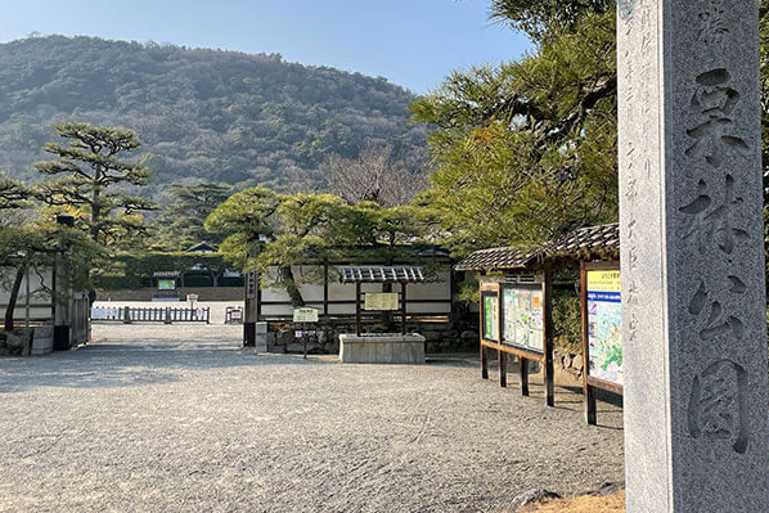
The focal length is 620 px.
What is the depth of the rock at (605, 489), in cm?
441.4
